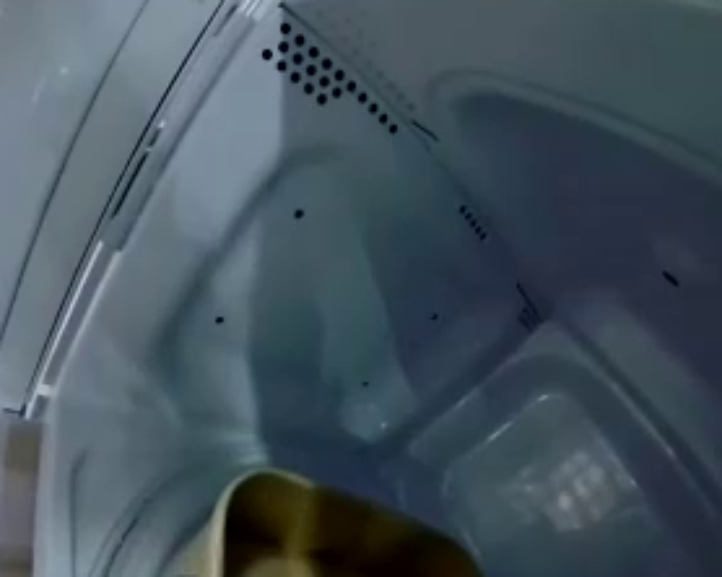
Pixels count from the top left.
In this image, the depth of the spot at x=1, y=536 is roughly 3.8 inches.
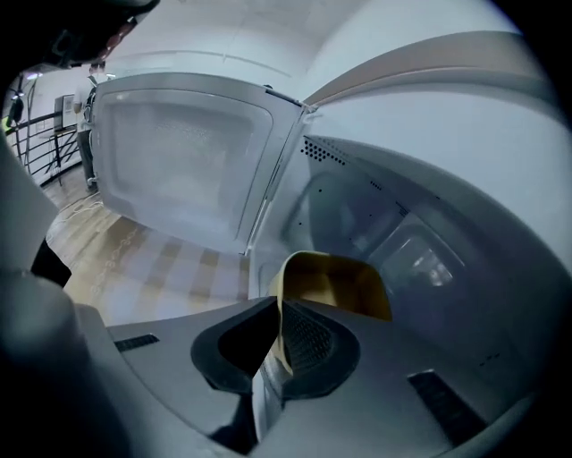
In this image, the depth of the spot at x=202, y=319 is roughly 2.4 inches.
